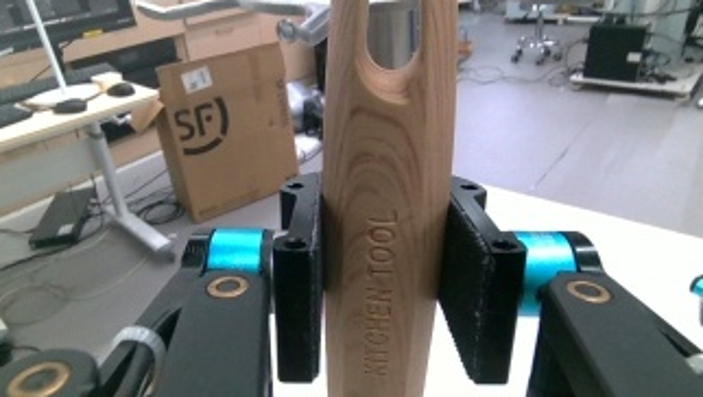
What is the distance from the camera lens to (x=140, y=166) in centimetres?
252.0

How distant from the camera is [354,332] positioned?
3.93 inches

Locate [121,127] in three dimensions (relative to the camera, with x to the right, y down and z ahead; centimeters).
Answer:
(-123.8, -38.1, 248.2)

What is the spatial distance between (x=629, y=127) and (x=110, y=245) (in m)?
2.650

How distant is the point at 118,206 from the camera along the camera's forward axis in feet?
6.270

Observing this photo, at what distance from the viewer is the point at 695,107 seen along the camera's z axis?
9.137 feet

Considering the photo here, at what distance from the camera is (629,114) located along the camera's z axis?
276.4 cm

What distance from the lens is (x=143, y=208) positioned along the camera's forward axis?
212.3cm

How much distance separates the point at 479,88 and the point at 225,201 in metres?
2.112

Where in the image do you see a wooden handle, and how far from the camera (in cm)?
(389, 212), 9.1 cm

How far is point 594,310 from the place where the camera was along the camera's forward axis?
68 mm

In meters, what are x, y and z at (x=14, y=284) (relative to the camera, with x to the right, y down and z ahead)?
(-1.244, 0.318, 1.690)

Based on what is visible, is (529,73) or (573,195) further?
(529,73)

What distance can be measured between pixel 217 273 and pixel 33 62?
7.670 feet

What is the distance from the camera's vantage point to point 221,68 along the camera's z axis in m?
1.807

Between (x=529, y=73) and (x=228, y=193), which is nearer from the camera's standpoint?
(x=228, y=193)

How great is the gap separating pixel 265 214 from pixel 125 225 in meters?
0.568

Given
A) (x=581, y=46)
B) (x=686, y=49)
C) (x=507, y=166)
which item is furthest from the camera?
(x=581, y=46)
